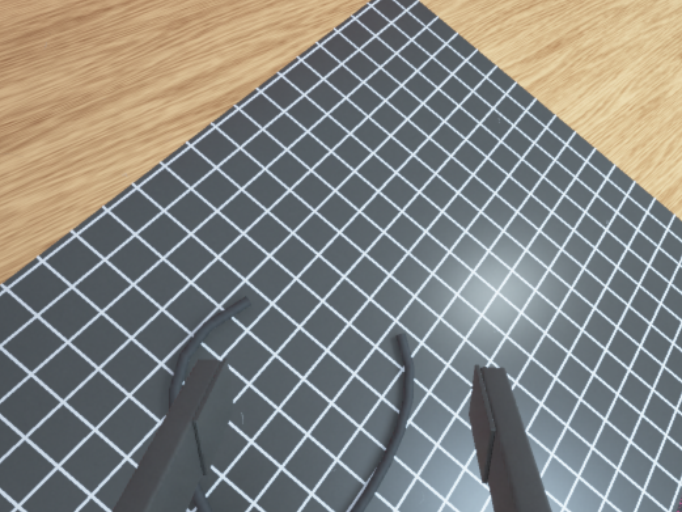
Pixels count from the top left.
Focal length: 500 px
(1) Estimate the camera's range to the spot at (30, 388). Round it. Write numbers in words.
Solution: twenty-nine centimetres
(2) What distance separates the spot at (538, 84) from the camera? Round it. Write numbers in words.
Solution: forty-five centimetres
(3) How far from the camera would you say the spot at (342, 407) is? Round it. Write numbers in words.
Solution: thirty-two centimetres
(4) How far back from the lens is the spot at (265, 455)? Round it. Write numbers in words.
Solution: thirty centimetres
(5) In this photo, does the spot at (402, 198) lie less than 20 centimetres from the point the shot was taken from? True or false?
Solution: false
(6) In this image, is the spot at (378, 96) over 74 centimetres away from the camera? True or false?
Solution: false
